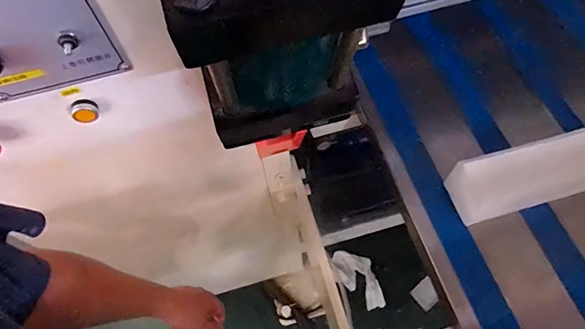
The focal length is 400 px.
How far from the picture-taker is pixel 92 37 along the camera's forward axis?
39.1cm

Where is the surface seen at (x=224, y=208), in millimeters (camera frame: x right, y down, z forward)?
(-137, 89, 804)

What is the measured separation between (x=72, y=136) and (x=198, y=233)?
428 mm

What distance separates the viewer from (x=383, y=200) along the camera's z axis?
1.264 meters

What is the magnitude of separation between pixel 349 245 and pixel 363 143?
1.529 feet

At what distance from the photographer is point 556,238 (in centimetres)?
74.7

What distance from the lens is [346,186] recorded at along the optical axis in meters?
1.207

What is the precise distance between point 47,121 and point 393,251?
1.191 meters

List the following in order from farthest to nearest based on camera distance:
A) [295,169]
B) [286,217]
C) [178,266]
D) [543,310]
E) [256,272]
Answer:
[256,272]
[178,266]
[286,217]
[295,169]
[543,310]

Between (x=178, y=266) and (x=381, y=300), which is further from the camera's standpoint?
(x=381, y=300)

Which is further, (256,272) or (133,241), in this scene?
(256,272)

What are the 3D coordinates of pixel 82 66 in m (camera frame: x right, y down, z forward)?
(-0.220, -0.103, 0.416)

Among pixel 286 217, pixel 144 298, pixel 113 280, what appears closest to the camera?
pixel 113 280

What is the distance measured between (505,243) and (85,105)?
2.224 ft

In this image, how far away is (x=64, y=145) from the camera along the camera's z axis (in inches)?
20.05

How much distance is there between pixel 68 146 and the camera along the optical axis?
51.4cm

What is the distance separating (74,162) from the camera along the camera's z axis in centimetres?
54.9

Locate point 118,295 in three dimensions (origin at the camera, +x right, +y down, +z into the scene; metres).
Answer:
(-0.217, 0.163, 0.494)

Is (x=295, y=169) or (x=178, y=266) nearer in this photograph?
(x=295, y=169)

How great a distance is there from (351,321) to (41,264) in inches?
44.00

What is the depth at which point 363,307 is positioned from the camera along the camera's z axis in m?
1.338

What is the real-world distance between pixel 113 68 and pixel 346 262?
115.2cm

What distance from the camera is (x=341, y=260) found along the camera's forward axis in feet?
4.671
